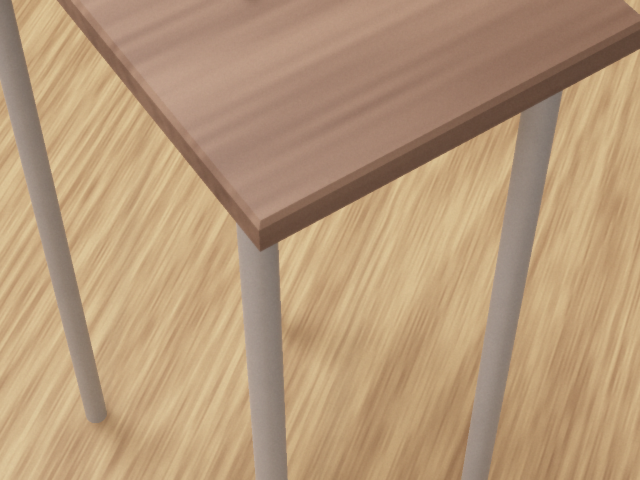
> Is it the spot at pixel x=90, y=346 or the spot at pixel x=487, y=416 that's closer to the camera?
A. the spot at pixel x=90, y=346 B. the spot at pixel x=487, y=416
B
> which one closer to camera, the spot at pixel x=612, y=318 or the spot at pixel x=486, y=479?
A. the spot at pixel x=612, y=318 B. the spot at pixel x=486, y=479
B
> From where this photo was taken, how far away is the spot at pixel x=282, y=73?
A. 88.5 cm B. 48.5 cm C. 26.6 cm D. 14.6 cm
C
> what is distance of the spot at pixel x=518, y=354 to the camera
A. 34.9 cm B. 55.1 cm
B
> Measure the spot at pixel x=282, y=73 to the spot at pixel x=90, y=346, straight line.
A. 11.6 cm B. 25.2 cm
B
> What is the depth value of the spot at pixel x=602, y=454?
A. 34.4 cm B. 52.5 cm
B
